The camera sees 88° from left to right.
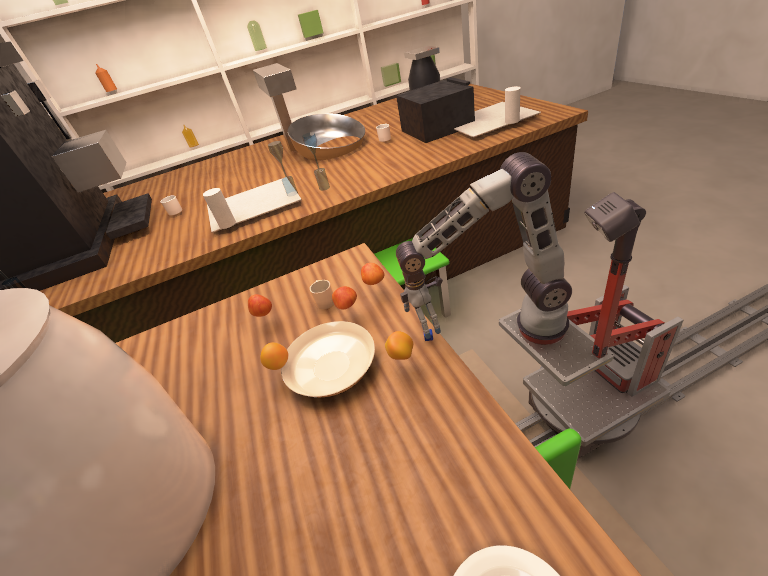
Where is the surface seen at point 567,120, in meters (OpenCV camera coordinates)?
(1.260, -1.150, 2.714)

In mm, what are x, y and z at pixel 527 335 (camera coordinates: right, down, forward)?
(506, 167, 1393)

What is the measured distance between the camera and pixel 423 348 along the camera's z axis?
133.6 cm

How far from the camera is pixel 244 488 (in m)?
1.074

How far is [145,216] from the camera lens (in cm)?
253.3

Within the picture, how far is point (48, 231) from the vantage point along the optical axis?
2.173m

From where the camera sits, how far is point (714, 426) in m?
1.897

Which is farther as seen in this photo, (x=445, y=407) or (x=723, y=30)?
(x=723, y=30)

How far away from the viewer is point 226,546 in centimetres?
96.8

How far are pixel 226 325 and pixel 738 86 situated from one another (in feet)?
20.429

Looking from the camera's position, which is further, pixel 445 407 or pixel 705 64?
pixel 705 64

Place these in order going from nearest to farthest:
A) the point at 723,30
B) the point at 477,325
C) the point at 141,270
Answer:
1. the point at 141,270
2. the point at 477,325
3. the point at 723,30

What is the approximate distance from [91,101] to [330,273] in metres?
2.994

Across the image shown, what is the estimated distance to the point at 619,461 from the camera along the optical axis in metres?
1.857

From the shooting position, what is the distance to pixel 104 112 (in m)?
3.367

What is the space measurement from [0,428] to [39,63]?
3.718 m

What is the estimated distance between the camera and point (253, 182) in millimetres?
2895

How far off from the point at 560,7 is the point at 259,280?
16.465ft

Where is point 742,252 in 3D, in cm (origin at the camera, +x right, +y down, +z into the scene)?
(248.6, -24.6, 274.2)

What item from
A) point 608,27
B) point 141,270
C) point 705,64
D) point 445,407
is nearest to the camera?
point 445,407

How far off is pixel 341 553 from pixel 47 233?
234.8cm

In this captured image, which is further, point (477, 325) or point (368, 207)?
point (477, 325)

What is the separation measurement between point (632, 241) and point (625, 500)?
1.333m
